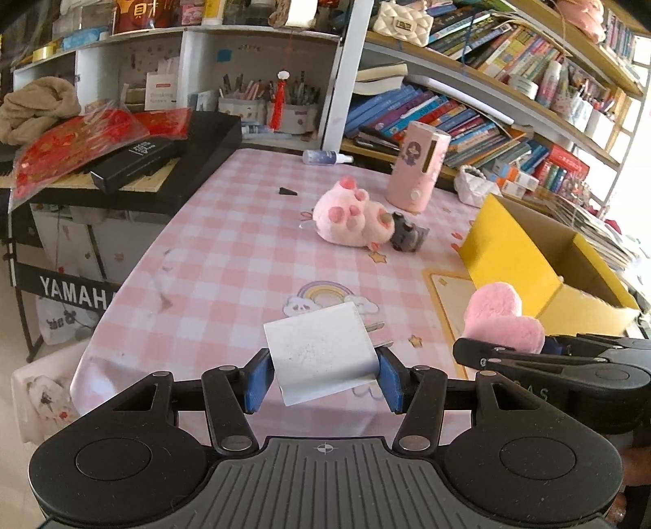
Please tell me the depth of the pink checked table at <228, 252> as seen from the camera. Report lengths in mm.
360
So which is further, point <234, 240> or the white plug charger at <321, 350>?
point <234, 240>
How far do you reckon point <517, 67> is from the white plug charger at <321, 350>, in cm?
90.5
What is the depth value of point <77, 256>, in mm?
912
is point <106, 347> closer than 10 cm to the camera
No
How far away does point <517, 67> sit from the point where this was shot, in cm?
55.1
